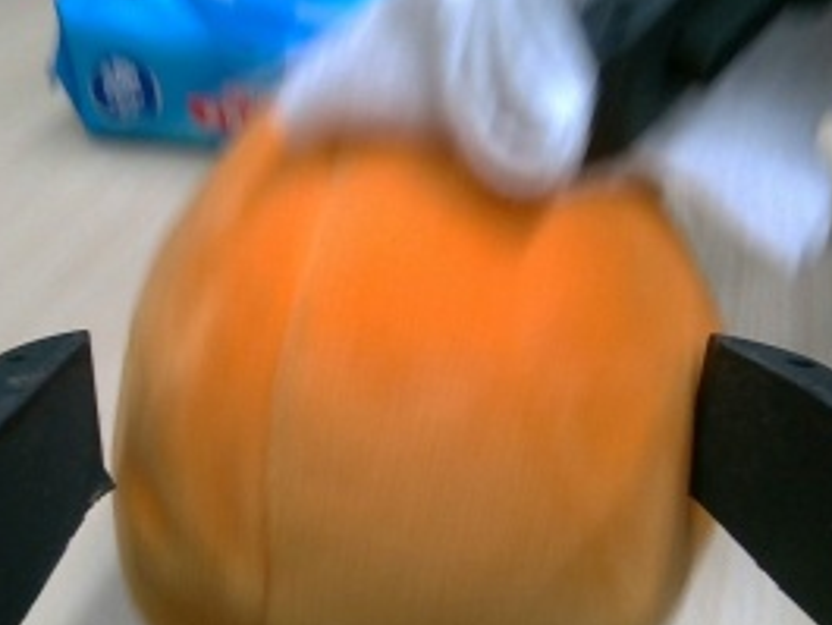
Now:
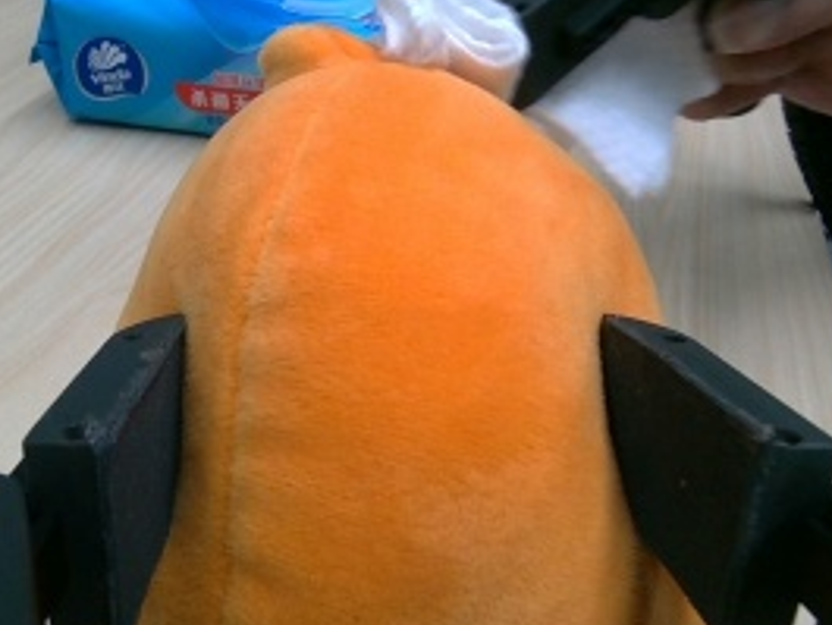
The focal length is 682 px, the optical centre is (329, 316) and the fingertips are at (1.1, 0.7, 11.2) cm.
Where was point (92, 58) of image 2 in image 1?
[106, 79]
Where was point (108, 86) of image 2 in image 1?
[122, 104]
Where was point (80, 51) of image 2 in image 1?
[95, 73]
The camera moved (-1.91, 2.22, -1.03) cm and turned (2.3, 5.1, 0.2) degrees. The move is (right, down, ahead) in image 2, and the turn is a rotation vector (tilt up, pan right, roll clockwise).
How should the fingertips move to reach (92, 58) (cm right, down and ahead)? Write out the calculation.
Same point in image 1: (106, 79)
Lens distortion: small
With the camera's turn undone = (106, 79) rotated by (-2.3, -5.1, -0.2) degrees = (39, 103)
Parallax in x = 39 − 92 = -53 px
Pixels from centre = 39 − 329 = -290 px
Depth = (focal length × move right − pixels from centre × move ahead) / parallax = (682 × (-1.91) − (-290) × (-1.03)) / (-53) = (-1302.62 − 298.7) / (-53) = -1601.32 / (-53) = 30.2 cm
Right of the camera = (x − centre x) × depth / focal length = (92 − 329) × 30.2 / 682 = -10.5 cm
Down from the camera = (y − centre y) × depth / focal length = (58 − 316) × 30.2 / 682 = -11.4 cm
Offset = (right, down, depth) − fingertips = (-10.5, -11.4, 30.2) − (1.1, 0.7, 11.2) = (-11.6, -12.1, 19.0) cm
Between the fingers? no
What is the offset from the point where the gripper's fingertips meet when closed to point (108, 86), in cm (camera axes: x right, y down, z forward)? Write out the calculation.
Same point in image 1: (122, 104)
Lens distortion: small
With the camera's turn undone = (122, 104) rotated by (-2.3, -5.1, -0.2) degrees = (56, 128)
Parallax in x = 56 − 108 = -52 px
Pixels from centre = 56 − 329 = -273 px
Depth = (focal length × move right − pixels from centre × move ahead) / parallax = (682 × (-1.91) − (-273) × (-1.03)) / (-52) = (-1302.62 − 281.19) / (-52) = -1583.81 / (-52) = 30.5 cm
Right of the camera = (x − centre x) × depth / focal length = (108 − 329) × 30.5 / 682 = -9.9 cm
Down from the camera = (y − centre y) × depth / focal length = (86 − 316) × 30.5 / 682 = -10.3 cm
Offset = (right, down, depth) − fingertips = (-9.9, -10.3, 30.5) − (1.1, 0.7, 11.2) = (-11.0, -11.0, 19.3) cm
Between the fingers? no
